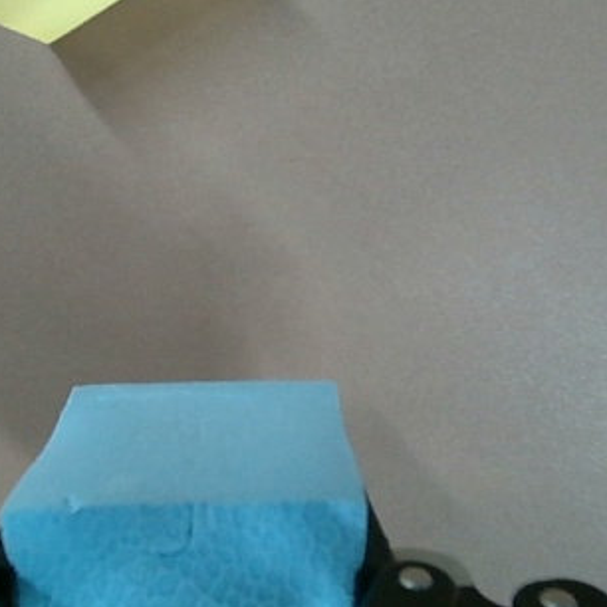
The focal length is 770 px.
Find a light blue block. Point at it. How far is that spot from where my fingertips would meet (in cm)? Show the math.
Where the fingertips would meet: at (200, 535), depth ~ 16.4 cm
Light blue block: at (183, 528), depth ~ 11.6 cm
Ahead = object depth - fingertip depth = 11.6 - 16.4 = -4.8 cm
Right of the fingertips ~ 0.1 cm
Down from the fingertips ~ -1.9 cm
Distance = sqrt(ahead**2 + right**2 + down**2) = sqrt((-4.8)**2 + 0.1**2 + (-1.9)**2) = 5.2 cm
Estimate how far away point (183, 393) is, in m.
0.162
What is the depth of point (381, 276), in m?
0.218
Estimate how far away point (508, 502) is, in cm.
22.4
